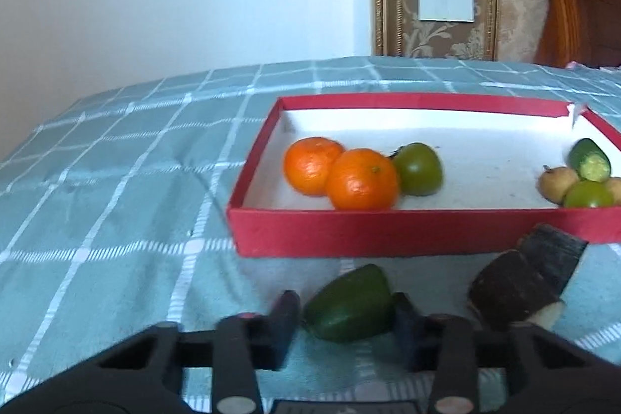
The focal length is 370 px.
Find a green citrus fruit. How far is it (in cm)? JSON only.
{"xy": [418, 165], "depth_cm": 22.9}
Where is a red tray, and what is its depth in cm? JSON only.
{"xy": [495, 143], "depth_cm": 31.6}
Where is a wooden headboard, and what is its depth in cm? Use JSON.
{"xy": [600, 22], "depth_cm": 96.8}
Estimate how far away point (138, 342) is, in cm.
8.0
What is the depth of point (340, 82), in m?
0.480
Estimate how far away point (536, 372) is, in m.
0.067
